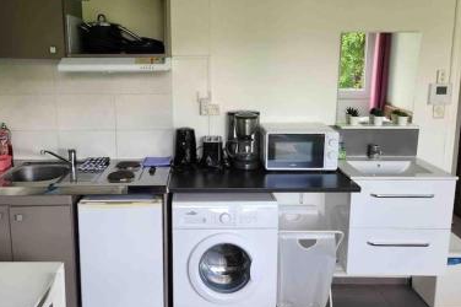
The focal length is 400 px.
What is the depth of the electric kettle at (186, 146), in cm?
260.0
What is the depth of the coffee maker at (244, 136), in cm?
254.7
